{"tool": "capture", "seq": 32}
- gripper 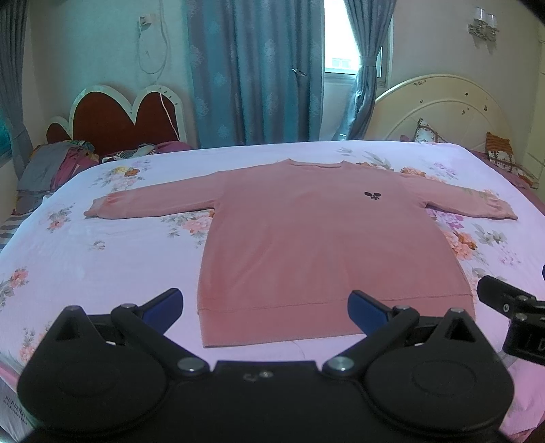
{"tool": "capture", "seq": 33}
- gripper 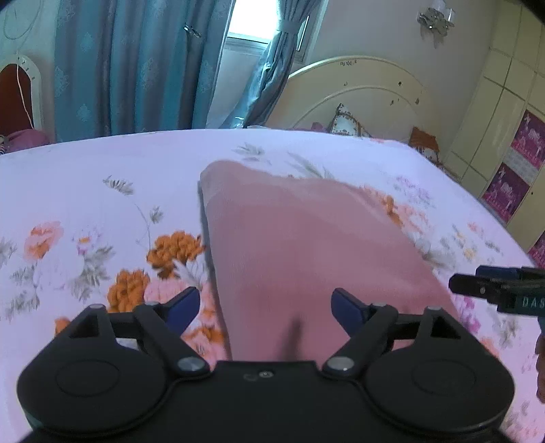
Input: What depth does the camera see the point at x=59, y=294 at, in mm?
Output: Approximately 169 mm.
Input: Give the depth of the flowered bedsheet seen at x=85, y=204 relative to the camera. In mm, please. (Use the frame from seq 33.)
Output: I'd say 259 mm.
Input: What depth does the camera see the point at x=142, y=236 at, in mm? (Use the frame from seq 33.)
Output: It's roughly 247 mm from the lens.
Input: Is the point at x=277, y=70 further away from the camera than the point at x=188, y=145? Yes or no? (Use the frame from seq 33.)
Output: yes
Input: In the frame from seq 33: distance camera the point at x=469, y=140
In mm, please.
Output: I'd estimate 1836 mm.
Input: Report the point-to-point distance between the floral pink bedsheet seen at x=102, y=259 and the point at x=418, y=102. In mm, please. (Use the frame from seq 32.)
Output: Just about 1986 mm.
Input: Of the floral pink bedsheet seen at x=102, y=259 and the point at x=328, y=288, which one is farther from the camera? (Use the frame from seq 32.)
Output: The floral pink bedsheet seen at x=102, y=259 sits farther back.
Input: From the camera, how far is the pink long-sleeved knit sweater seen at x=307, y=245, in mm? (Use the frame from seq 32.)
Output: About 460 mm.
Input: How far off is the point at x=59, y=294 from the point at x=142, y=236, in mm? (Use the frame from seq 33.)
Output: Best guess: 110 mm.
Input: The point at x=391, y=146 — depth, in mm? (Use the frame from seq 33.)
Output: It's 732 mm away.
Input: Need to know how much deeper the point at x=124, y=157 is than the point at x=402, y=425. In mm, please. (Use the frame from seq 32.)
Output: That's about 1413 mm.
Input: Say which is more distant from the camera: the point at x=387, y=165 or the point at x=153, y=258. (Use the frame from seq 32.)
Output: The point at x=387, y=165 is further away.
